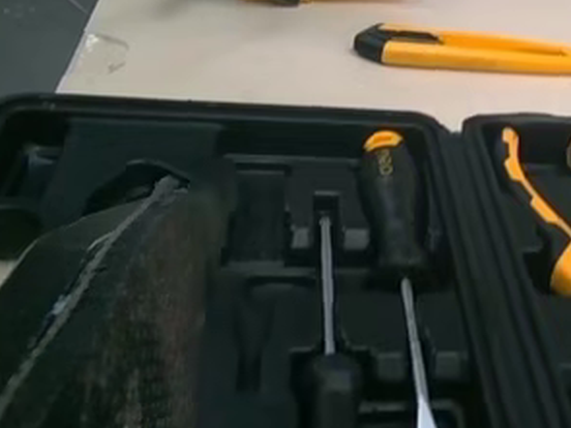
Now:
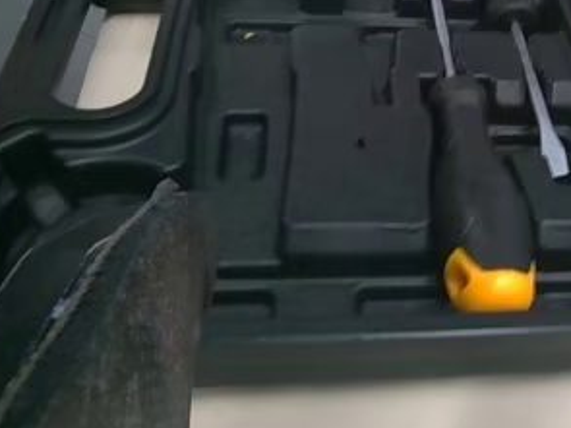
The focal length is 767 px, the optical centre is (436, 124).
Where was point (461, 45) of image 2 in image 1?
[344, 309]
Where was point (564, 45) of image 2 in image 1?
[453, 306]
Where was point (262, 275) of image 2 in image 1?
out of view
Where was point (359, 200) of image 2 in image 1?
out of view
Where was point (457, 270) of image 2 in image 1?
out of view
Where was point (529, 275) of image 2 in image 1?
out of view
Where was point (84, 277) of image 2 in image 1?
on the gripper
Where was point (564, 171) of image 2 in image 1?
out of view
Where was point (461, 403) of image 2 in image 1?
out of view
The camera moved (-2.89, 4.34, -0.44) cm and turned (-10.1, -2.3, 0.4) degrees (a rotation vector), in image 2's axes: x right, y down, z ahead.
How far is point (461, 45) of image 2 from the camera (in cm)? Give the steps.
Same point in image 1: (344, 309)
Lens distortion: small
With the camera's turn undone = (344, 309) rotated by (10.1, 2.3, -0.4) degrees = (378, 170)
Parallax in y = 170 − 45 = 125 px
Pixels from centre = 170 − 124 = 46 px
Depth = (focal length × move down − pixels from centre × move ahead) ÷ parallax = (767 × 4.34 − 46 × (-0.44)) ÷ 125 = (3328.78 − (-20.24)) ÷ 125 = 3349.02 ÷ 125 = 26.8 cm
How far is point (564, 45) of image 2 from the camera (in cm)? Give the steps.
Same point in image 1: (453, 306)
Lens distortion: small
With the camera's turn undone = (453, 306) rotated by (10.1, 2.3, -0.4) degrees = (484, 167)
Parallax in y = 167 − 45 = 122 px
Pixels from centre = 167 − 124 = 43 px
Depth = (focal length × move down − pixels from centre × move ahead) ÷ parallax = (767 × 4.34 − 43 × (-0.44)) ÷ 122 = (3328.78 − (-18.92)) ÷ 122 = 3347.7 ÷ 122 = 27.4 cm
